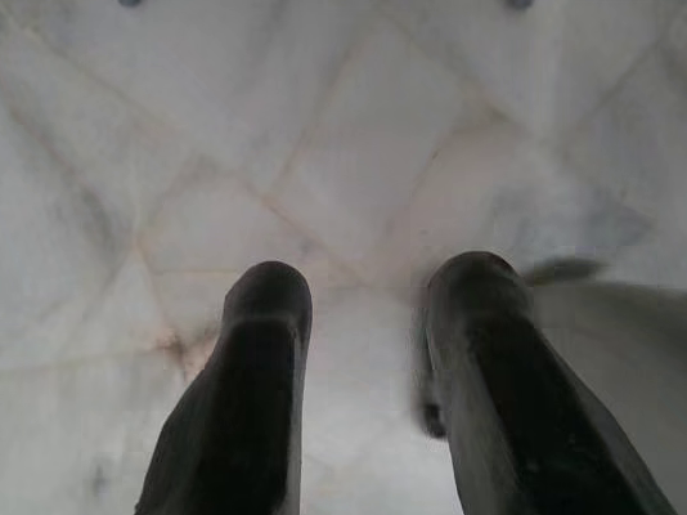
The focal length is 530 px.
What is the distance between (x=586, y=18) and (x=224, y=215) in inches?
17.33

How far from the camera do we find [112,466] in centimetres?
61.0

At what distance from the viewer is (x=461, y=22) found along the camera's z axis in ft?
1.851

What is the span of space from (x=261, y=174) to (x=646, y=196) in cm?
41.4

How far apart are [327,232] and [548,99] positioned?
10.82 inches

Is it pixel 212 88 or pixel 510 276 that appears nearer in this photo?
pixel 510 276

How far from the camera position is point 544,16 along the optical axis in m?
0.560

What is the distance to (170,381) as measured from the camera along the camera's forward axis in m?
0.602

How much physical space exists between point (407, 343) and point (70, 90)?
18.79 inches

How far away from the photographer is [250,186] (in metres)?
0.585

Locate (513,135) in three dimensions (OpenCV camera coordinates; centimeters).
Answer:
(18.2, -13.0, 56.7)

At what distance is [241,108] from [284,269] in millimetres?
522

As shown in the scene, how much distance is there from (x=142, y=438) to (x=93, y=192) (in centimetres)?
29.2

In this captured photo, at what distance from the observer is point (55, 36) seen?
0.592 m

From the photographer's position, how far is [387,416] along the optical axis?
0.585 meters

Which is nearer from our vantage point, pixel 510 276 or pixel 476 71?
pixel 510 276

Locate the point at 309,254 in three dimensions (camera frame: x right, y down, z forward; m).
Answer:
(-0.038, -0.004, 0.583)

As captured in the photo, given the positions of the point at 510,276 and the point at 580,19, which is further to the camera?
the point at 580,19

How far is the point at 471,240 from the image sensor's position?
57.3 cm

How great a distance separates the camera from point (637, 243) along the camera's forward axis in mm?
566

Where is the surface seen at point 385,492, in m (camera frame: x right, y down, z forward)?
(0.047, 0.265, 0.588)
